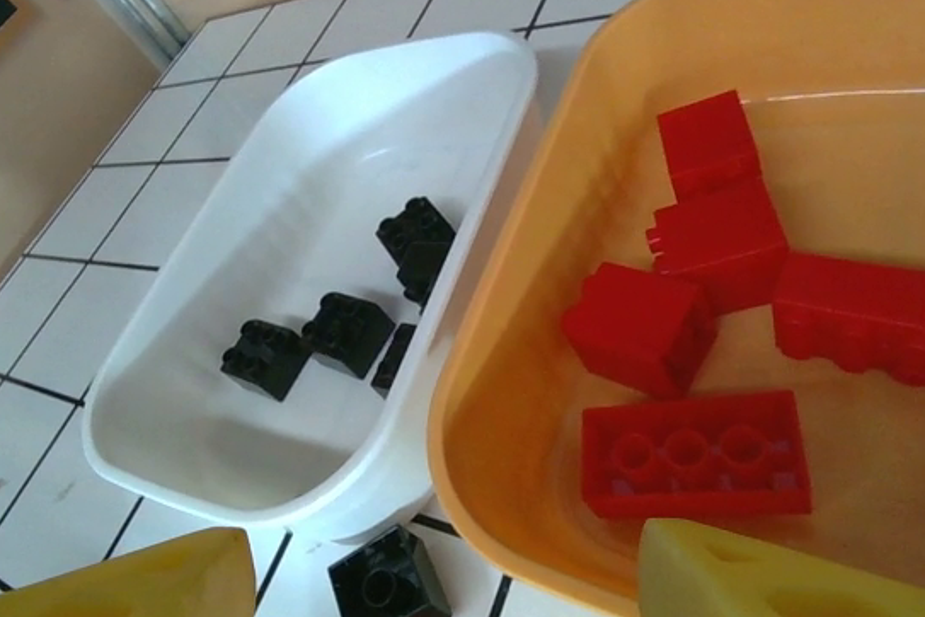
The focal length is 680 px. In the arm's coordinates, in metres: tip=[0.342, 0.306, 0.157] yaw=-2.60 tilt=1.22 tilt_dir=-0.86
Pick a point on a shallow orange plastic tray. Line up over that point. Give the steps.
Shallow orange plastic tray: pixel (564, 186)
Going straight down, the gripper lands: below the image
Error right in the image: about 0.016 m
Error up in the image: about 0.169 m
Image right, in the arm's axes = (cos(yaw), sin(yaw)) = (cos(-2.60), sin(-2.60)) = (-0.857, -0.516)
Image up, in the arm's axes = (-sin(yaw), cos(yaw)) = (0.516, -0.857)
Move = error right * image right + error up * image up = 0.016 * (-0.857, -0.516) + 0.169 * (0.516, -0.857) = (0.073, -0.153) m
New position = tip + move = (0.342, 0.306) + (0.073, -0.153) = (0.415, 0.153) m
Distance to move = sqrt(0.073^2 + (-0.153)^2) = 0.170 m
Lined up before the move (within 0.02 m)? 0.170 >= 0.02, so no
